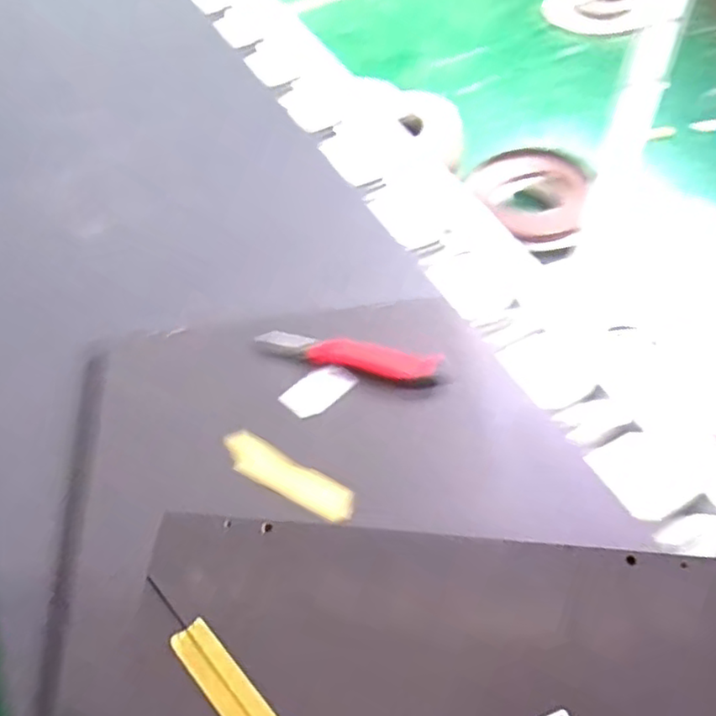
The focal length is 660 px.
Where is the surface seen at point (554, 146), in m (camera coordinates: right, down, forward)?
(0.740, -0.797, 2.502)

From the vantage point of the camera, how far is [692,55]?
2466mm

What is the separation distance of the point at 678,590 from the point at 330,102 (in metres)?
1.042

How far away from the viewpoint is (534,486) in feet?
2.359

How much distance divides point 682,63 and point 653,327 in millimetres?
1357

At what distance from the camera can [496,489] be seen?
2.380ft

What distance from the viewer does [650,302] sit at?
1.783 m

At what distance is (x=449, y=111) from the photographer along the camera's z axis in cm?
200.1

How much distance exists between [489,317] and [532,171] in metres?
1.382

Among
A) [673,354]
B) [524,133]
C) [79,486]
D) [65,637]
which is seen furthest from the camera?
[524,133]

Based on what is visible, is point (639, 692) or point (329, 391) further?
point (329, 391)

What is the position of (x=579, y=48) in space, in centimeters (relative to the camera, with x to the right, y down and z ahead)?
(81.5, -114.0, 244.3)

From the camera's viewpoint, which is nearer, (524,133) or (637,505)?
(637,505)

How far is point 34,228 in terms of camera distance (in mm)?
843

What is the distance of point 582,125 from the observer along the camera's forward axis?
8.055ft

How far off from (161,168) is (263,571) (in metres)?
0.685

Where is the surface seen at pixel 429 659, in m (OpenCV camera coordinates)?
(0.050, 0.214, 0.471)

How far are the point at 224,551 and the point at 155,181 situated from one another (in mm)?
630

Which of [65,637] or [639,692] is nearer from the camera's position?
[639,692]

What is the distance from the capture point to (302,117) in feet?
3.719

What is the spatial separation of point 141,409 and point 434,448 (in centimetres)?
32.4

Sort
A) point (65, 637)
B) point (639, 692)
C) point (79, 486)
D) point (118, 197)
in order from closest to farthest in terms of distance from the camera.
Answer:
1. point (639, 692)
2. point (65, 637)
3. point (79, 486)
4. point (118, 197)

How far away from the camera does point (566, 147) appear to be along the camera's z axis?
2.518m
